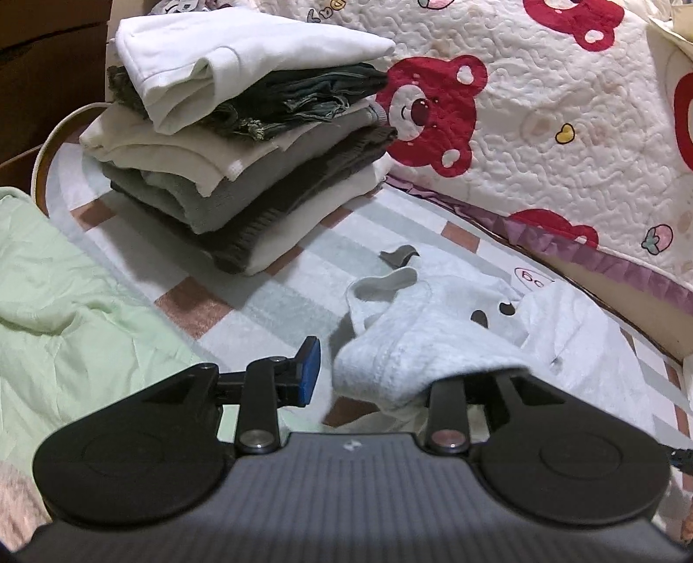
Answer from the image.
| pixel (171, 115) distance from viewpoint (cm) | 20.4 |
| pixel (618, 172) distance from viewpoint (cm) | 40.0 |
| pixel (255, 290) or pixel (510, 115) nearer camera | pixel (255, 290) |
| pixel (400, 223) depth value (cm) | 51.2 |
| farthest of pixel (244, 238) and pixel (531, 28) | pixel (531, 28) |
